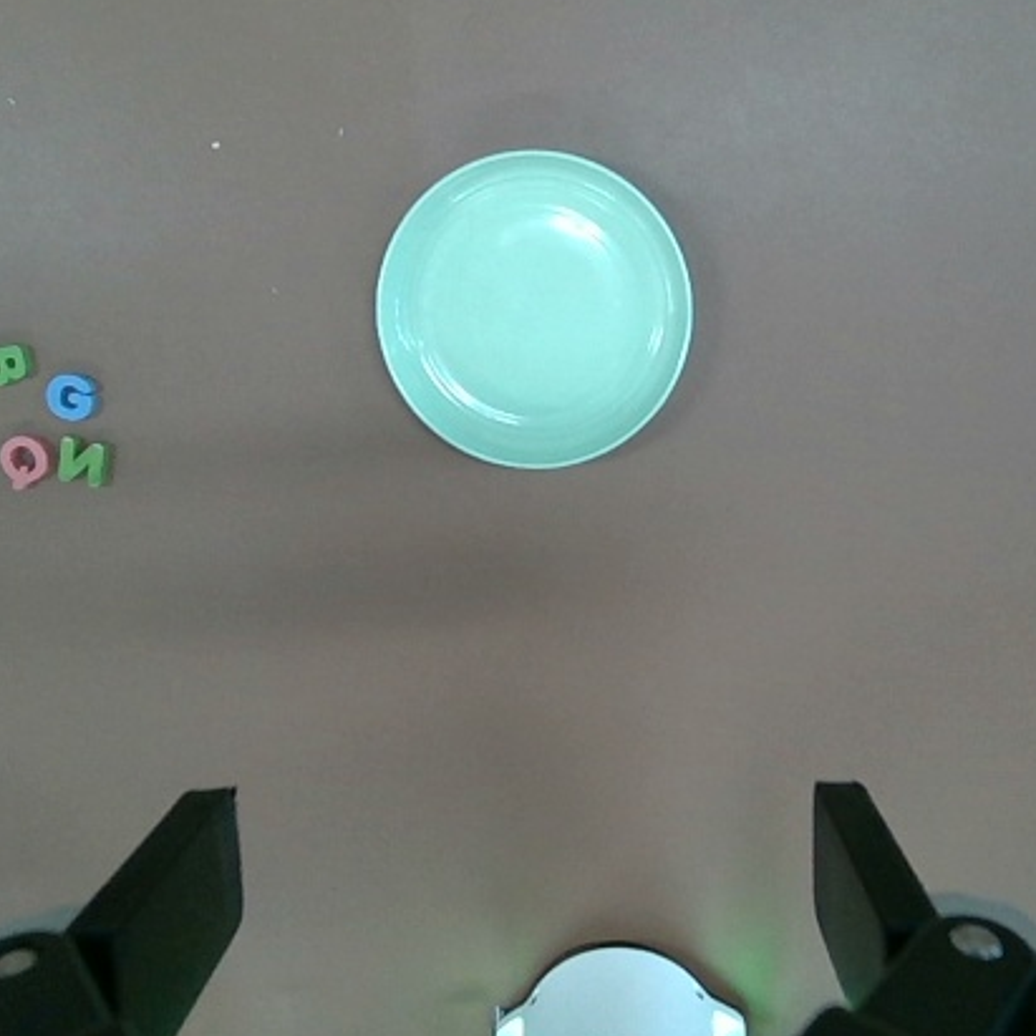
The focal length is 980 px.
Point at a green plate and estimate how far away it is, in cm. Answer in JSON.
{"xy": [530, 286], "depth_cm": 62.7}
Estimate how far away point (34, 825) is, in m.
0.727
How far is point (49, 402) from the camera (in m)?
0.659
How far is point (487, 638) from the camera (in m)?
0.681
